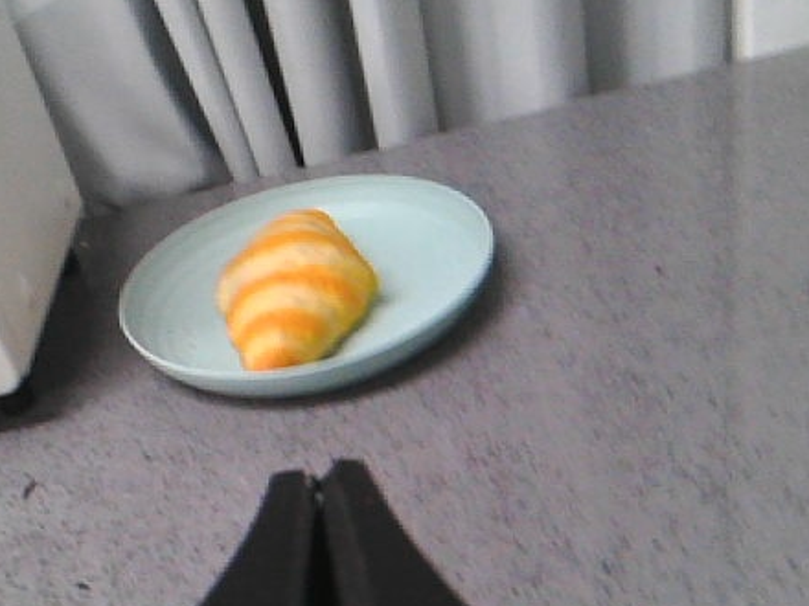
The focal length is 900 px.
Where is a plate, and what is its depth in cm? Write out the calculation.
Pixel: (427, 239)
Edge pixels: (126, 332), (493, 241)
Apparent span = √((493 − 126)² + (332 − 241)²) = 378 px
Real span ≈ 19.4 cm
Depth = focal length × real span ÷ apparent span = 900 × 19.4 ÷ 378 = 46.2 cm
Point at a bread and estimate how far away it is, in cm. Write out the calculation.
Pixel: (296, 291)
Edge pixels: (233, 343), (351, 243)
Apparent span = √((351 − 233)² + (343 − 243)²) = 155 px
Real span ≈ 7.9 cm
Depth = focal length × real span ÷ apparent span = 900 × 7.9 ÷ 155 = 45.9 cm
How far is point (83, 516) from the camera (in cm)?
37.7
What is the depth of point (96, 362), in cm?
48.3
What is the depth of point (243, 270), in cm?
45.1
